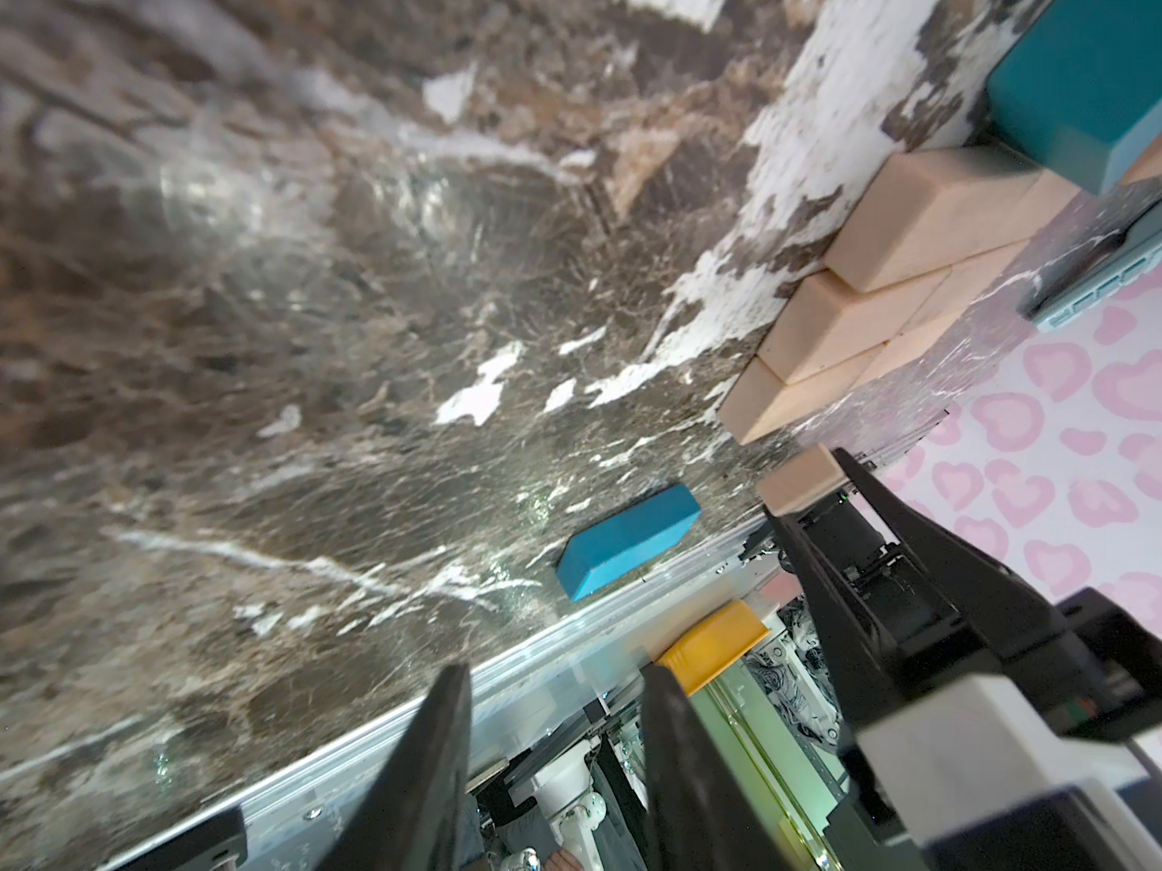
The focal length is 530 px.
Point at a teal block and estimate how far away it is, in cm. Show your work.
Position in the image: (641, 532)
Edges: (558, 577), (695, 501)
Span in pixels = √((695 − 558)² + (577 − 501)²) = 157 px
Physical span ≈ 6.4 cm
Depth = focal length × physical span ÷ span in pixels = 530 × 6.4 ÷ 157 = 21.6 cm
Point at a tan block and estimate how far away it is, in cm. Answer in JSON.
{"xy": [830, 322], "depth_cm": 14.8}
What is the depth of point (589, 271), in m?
0.10
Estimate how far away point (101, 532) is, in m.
0.08
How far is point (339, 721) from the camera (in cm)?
21.1
